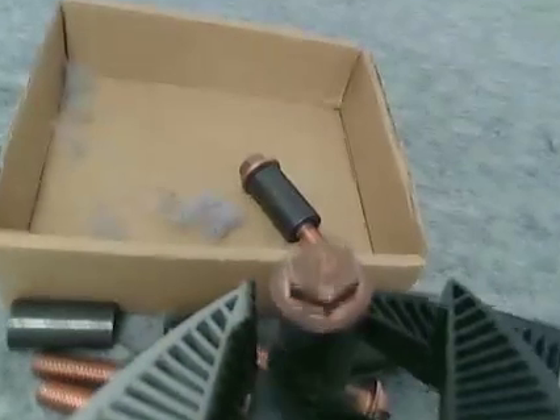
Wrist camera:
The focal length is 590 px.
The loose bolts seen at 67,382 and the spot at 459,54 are 381 mm apart.
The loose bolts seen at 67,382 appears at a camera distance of 217 mm.
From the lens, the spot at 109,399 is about 94 mm away.
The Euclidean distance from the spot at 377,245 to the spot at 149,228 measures 112 mm.
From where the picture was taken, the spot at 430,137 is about 387 mm away.
